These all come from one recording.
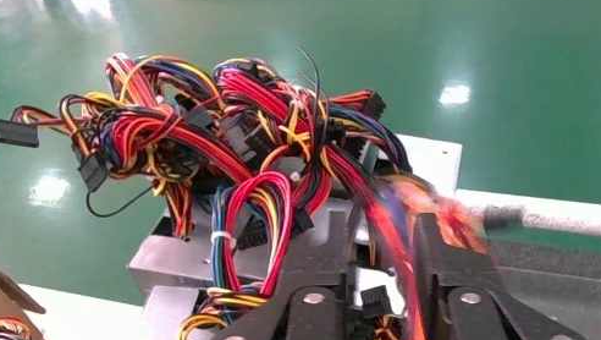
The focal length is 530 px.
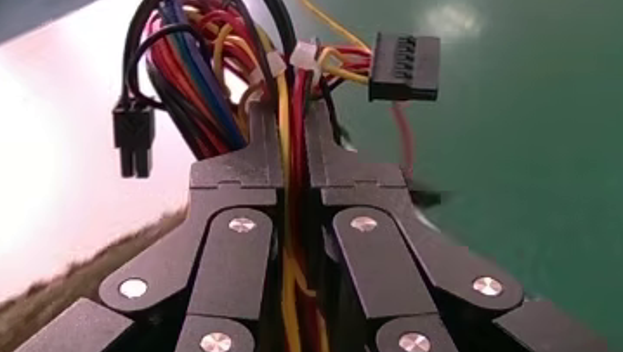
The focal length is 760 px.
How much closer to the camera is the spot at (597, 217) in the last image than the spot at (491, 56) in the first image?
1.02 meters.

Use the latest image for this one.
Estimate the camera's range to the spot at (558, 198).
~1.41 meters.

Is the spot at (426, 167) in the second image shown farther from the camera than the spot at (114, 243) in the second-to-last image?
No.

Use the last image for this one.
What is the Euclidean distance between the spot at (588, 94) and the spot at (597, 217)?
~0.33 meters.

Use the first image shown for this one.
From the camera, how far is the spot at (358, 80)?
~2.35 meters.

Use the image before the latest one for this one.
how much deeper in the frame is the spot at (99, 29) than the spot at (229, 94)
~2.67 meters.

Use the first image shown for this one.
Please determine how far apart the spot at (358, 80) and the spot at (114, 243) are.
~1.21 meters.

